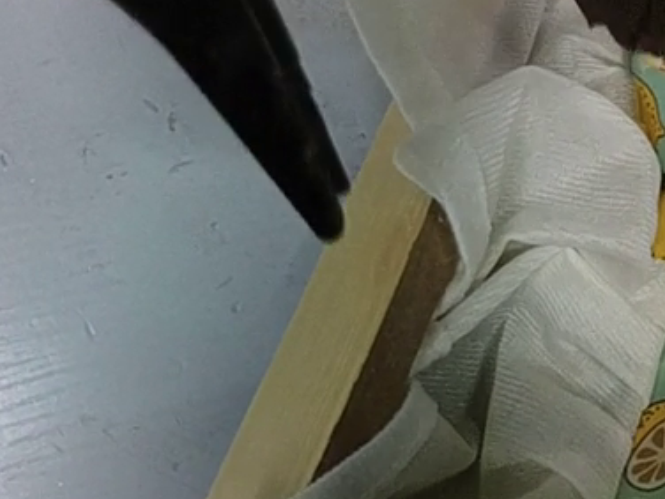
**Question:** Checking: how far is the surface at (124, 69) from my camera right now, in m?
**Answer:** Roughly 0.191 metres.

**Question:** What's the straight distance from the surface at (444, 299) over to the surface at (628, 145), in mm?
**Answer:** Roughly 50 millimetres.

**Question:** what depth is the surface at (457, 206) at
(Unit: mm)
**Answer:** Roughly 102 millimetres.

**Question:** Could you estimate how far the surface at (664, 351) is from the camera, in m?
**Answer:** Roughly 0.113 metres.

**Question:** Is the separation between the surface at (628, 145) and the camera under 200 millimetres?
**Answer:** Yep.

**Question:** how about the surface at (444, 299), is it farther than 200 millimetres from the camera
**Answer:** Nope.

